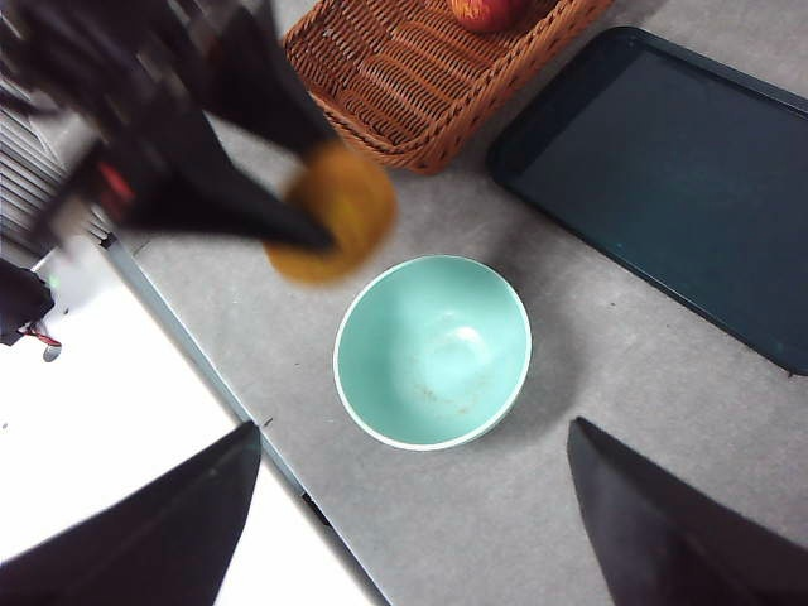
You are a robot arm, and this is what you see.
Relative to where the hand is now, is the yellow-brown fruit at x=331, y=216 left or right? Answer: left
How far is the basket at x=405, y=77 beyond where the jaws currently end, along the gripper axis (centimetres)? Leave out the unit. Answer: 41.7
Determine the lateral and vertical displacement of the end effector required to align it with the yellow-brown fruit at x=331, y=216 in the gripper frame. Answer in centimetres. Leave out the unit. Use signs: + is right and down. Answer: [-3.2, -2.4]
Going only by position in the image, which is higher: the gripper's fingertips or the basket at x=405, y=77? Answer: the basket at x=405, y=77
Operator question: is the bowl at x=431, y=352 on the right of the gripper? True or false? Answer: true
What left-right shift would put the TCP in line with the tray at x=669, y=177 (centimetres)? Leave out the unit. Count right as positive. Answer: +17.2
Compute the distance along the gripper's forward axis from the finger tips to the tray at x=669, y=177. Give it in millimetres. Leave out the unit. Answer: 285
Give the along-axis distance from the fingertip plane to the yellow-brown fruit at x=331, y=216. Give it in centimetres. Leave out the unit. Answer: 11.1
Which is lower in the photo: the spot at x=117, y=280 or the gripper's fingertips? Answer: the gripper's fingertips
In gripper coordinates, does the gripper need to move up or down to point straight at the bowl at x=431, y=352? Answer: down
